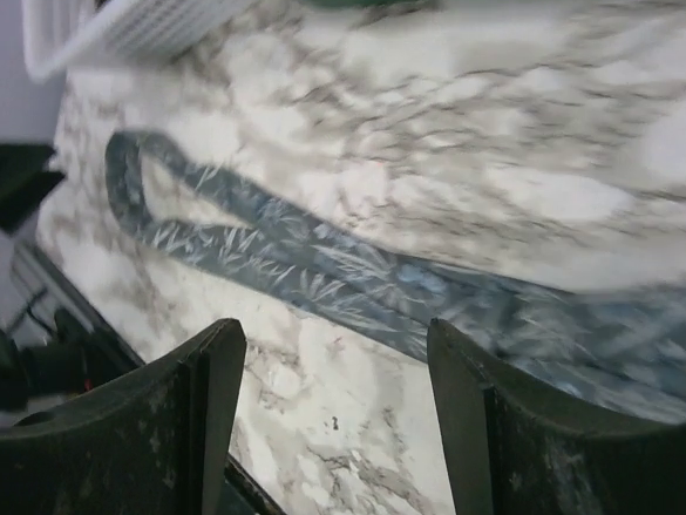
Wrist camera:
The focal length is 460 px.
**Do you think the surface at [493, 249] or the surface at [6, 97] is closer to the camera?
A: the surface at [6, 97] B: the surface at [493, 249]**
B

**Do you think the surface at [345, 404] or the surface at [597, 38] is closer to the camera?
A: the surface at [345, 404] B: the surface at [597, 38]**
B

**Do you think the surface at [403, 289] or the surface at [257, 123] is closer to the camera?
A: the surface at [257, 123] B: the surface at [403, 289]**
B

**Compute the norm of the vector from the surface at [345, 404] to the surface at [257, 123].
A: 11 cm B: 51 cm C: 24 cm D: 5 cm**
C

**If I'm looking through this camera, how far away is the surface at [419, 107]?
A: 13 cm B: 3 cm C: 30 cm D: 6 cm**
C

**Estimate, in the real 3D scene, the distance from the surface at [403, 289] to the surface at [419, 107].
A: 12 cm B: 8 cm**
A

